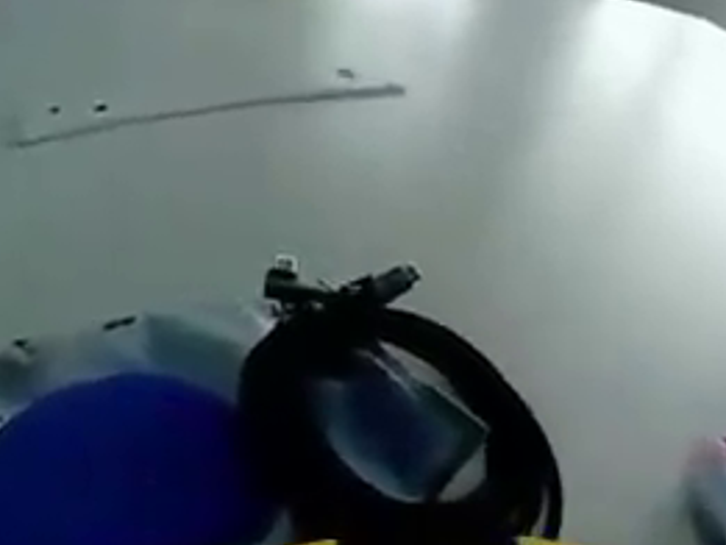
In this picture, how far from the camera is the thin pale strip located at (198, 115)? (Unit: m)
0.37 meters
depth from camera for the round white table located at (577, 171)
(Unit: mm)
395 millimeters
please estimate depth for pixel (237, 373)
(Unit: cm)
20 centimeters
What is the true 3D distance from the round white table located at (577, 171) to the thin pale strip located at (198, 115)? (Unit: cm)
26 centimeters
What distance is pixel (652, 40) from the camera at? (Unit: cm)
91 centimeters
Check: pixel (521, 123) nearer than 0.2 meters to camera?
no
